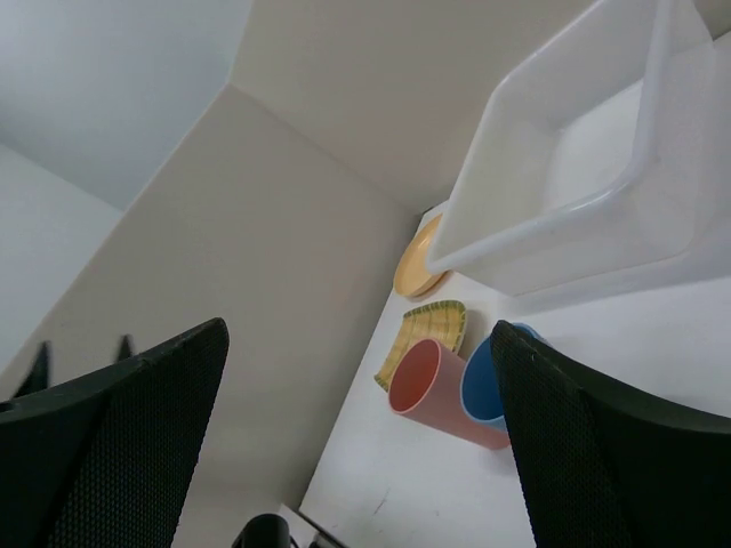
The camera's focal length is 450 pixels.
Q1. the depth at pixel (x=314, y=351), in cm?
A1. 96.6

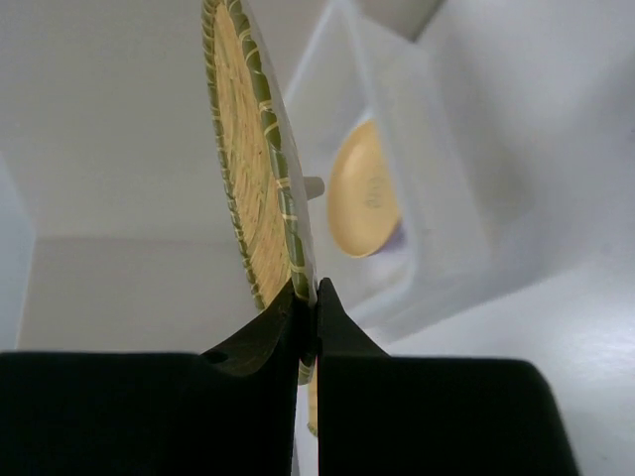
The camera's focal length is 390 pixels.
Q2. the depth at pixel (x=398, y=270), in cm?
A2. 53.7

